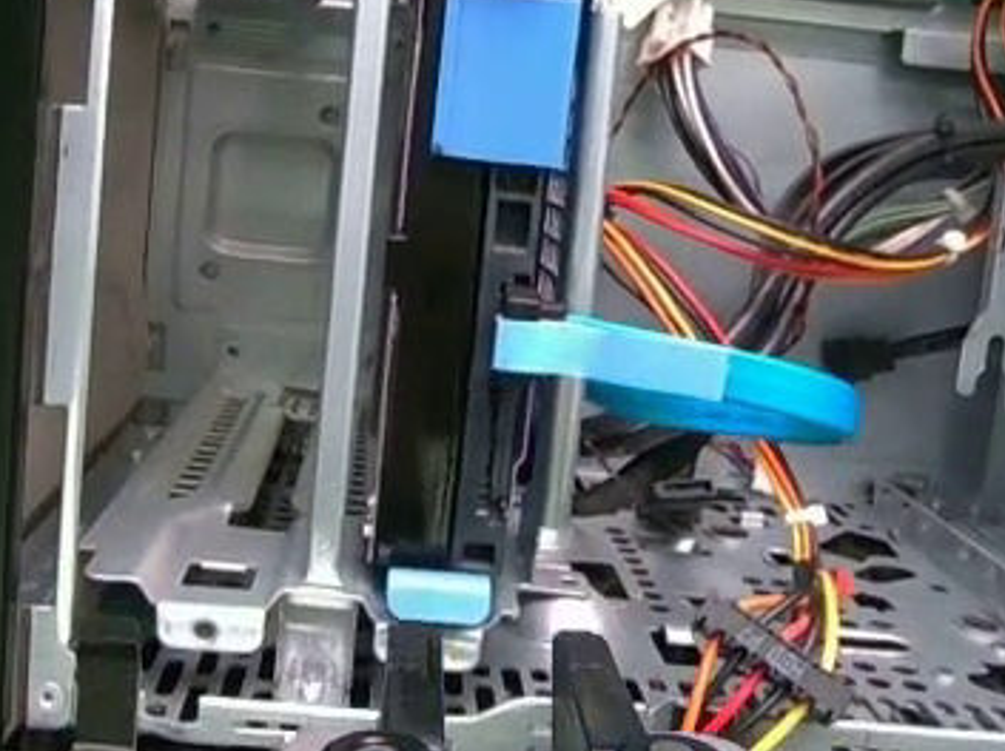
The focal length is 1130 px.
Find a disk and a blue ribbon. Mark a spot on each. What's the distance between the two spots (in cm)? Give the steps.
Disk: pixel (465, 374), depth ~ 18.1 cm
Blue ribbon: pixel (679, 385), depth ~ 16.2 cm
Gap across the image ~ 3.0 cm
Depth gap = 18.1 - 16.2 = 1.9 cm
Straight-line distance = sqrt(gap across the image**2 + depth gap**2) = sqrt(3.0**2 + 1.9**2) = 3.6 cm
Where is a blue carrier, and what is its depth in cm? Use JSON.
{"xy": [508, 72], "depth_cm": 17.2}
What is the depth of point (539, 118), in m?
0.17
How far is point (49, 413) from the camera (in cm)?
16.7
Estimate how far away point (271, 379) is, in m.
0.33
